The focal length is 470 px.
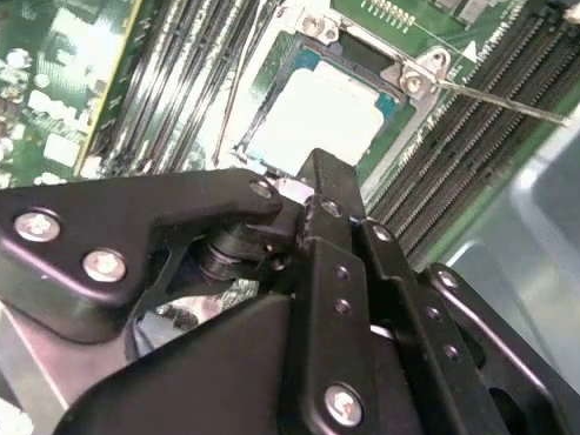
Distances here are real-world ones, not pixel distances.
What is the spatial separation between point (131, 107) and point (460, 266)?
169mm

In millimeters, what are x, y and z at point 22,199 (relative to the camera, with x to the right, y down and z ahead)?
(-42, -3, 73)

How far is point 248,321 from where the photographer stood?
0.266 ft

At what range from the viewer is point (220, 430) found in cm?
6.1

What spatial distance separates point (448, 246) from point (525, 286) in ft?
0.176

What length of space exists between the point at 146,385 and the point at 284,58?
15.2cm

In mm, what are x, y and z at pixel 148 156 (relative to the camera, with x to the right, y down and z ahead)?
(-64, -27, 210)

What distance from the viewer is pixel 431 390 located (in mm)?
80

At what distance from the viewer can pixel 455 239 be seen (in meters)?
0.233

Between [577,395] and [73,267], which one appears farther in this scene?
[577,395]

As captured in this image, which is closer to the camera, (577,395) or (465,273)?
(577,395)

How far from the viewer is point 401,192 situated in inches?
8.62

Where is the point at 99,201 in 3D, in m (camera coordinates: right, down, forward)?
(-0.034, -0.003, 0.083)

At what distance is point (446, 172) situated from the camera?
213 mm

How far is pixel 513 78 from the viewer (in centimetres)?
18.9

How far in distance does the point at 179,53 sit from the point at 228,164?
5.1cm

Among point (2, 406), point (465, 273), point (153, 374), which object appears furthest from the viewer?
point (2, 406)

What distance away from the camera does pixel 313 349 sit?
0.236ft

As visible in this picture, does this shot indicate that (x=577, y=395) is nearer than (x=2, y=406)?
Yes

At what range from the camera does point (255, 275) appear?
0.119 metres

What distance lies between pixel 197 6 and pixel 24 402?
15.3cm

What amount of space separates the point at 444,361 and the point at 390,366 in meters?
0.010

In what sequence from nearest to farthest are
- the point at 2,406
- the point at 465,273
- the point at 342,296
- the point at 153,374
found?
the point at 153,374, the point at 342,296, the point at 465,273, the point at 2,406
